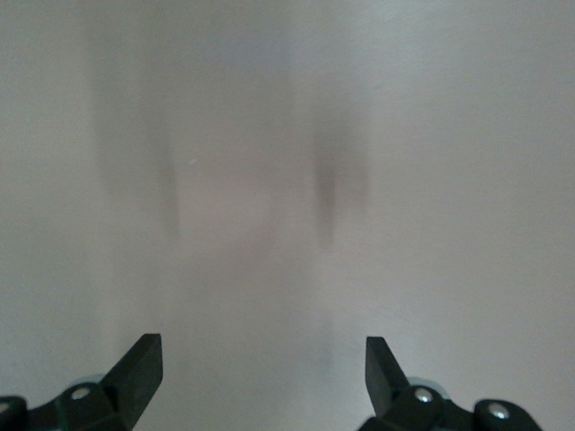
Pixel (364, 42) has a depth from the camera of 18 centimeters.
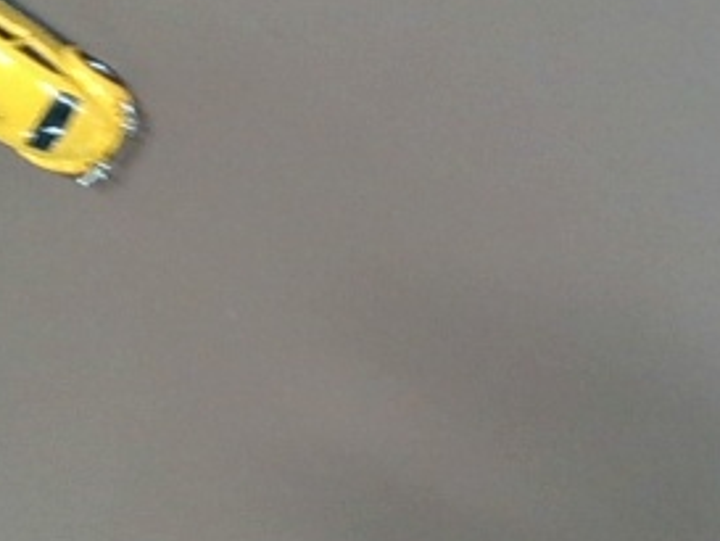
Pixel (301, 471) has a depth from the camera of 44 centimeters.
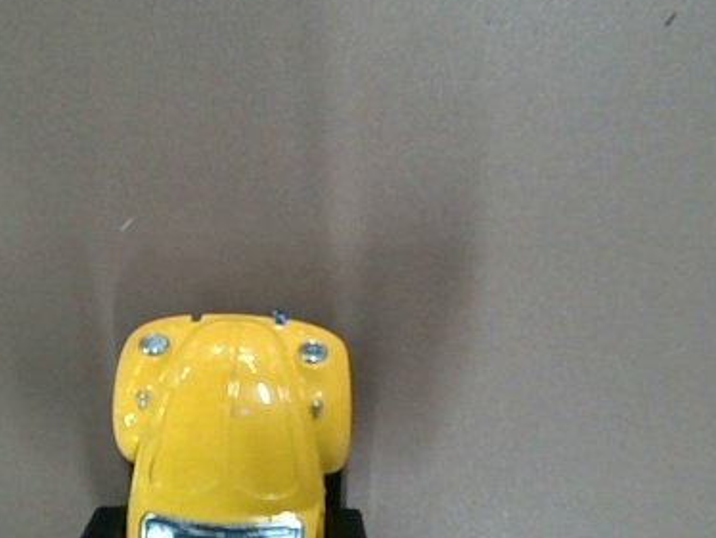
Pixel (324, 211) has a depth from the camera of 15 centimeters.
